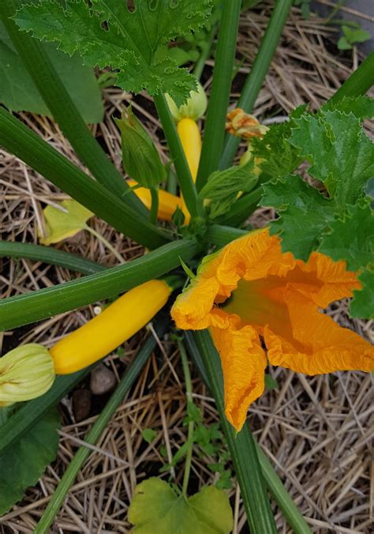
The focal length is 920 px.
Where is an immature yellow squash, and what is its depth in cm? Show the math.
Pixel: (110, 327)
Opposite edges: (54, 368), (168, 286)
Size in the image = √((168 - 54)² + (368 - 286)²) = 140 px
True size ≈ 12.4 cm
Depth = focal length · true size / size in the image = 920 · 12.4 / 140 = 81.5 cm
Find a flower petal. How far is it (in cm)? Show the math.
Pixel: (240, 369)
Opposite edges: (237, 317), (240, 429)
Size in the image = √((240 - 237)² + (429 - 317)²) = 112 px
True size ≈ 8.0 cm
Depth = focal length · true size / size in the image = 920 · 8.0 / 112 = 65.7 cm
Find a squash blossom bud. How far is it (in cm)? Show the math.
Pixel: (140, 152)
Opposite edges: (123, 112), (154, 187)
Size in the image = √((154 - 123)² + (187 - 112)²) = 81 px
True size ≈ 6.7 cm
Depth = focal length · true size / size in the image = 920 · 6.7 / 81 = 76.1 cm
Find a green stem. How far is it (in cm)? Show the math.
Pixel: (238, 445)
Opposite edges: (200, 330), (267, 532)
Size in the image = √((267 - 200)² + (532 - 330)²) = 213 px
True size ≈ 18.1 cm
Depth = focal length · true size / size in the image = 920 · 18.1 / 213 = 78.2 cm
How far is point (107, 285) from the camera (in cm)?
68.7
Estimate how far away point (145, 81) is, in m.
0.676
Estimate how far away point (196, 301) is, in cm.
65.6
